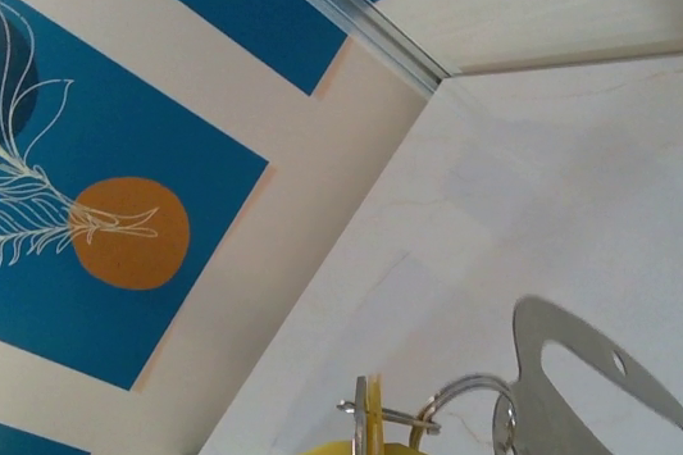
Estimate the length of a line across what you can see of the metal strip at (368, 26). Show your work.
Physical size ≈ 4.3 cm
Edge pixels: (359, 38), (380, 13)
Size in pixels = √((380 - 359)² + (38 - 13)²) = 33 px
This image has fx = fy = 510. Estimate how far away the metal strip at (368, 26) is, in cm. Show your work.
Distance = focal length · physical size / size in pixels = 510 · 4.3 / 33 = 66.5 cm
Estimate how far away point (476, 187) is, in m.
0.483
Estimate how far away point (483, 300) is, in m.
0.393
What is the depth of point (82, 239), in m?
0.690
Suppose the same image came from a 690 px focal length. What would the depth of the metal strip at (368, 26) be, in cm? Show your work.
Distance = focal length · physical size / size in pixels = 690 · 4.3 / 33 = 89.9 cm
